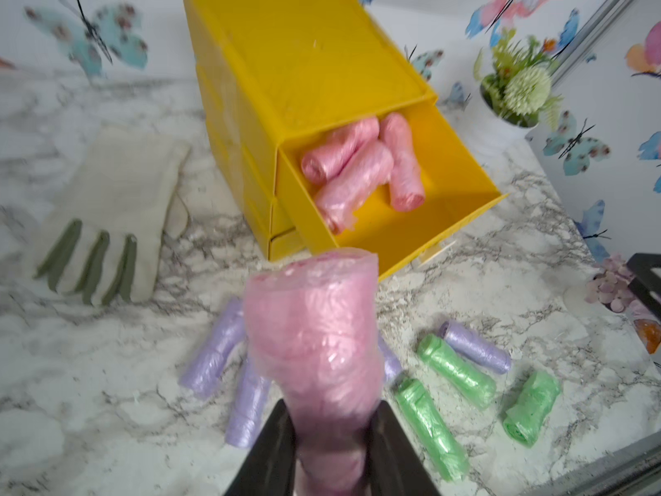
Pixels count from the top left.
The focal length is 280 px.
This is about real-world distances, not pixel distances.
Q1. If I drew a straight line from the spot at [182, 61] to the spot at [331, 303], how long would it be?
A1. The actual distance between the spot at [182, 61] and the spot at [331, 303] is close to 59.1 centimetres.

Q2. Judge whether the spot at [132, 275] lies more than 18 centimetres away from the camera.
A2. yes

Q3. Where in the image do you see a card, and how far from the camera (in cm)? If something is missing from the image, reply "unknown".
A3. unknown

